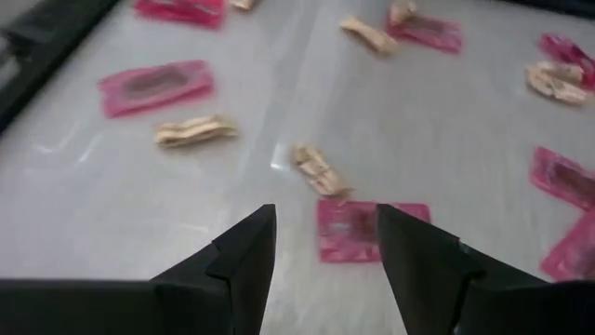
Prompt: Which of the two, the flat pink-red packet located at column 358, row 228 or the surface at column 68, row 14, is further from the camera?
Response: surface at column 68, row 14

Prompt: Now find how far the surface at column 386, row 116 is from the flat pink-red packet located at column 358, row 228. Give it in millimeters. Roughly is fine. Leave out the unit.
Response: 142

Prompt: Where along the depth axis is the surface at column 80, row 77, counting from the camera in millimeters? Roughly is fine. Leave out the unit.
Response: 318

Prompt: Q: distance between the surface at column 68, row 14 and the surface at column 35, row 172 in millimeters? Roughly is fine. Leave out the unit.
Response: 212

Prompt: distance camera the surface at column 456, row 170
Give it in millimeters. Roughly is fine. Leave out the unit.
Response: 317

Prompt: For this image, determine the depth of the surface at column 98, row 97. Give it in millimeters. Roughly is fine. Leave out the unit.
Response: 309

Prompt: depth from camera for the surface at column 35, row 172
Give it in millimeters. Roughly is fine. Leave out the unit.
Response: 263

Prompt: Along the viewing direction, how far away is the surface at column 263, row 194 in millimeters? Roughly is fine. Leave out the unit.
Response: 279

